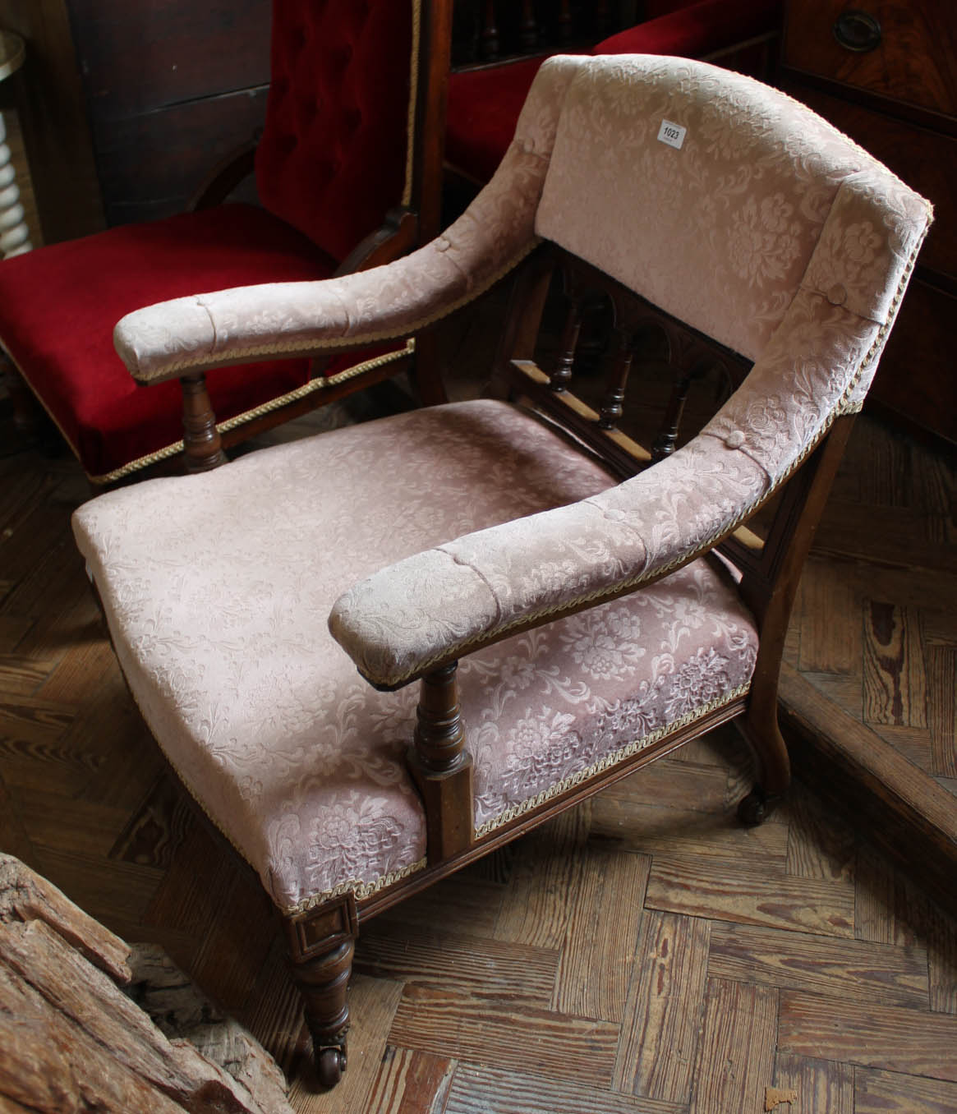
Is the chair seat cushion @ column 309, row 702 in excess of 2.3 ft from the lens? Answer yes or no.
Yes
From where the camera stands, is the point at column 291, row 533 or the point at column 345, row 849 closer? Use a full sentence.
Between the point at column 291, row 533 and the point at column 345, row 849, the one that comes first in depth is the point at column 345, row 849.
What's the depth of the upholstered armrest @ column 623, row 513 in this frame? Answer in feet. Use a full sentence.
The distance from the camera to the upholstered armrest @ column 623, row 513 is 5.0 ft.
what depth is the point at column 653, row 275 at
Answer in feet. Use a full sentence.
In this image, the depth of the point at column 653, row 275 is roughly 5.6 ft.
I want to know how far the point at column 393, row 665 is from the camera. Answer in feet. Use a full sentence.
Looking through the camera, the point at column 393, row 665 is about 4.5 ft away.
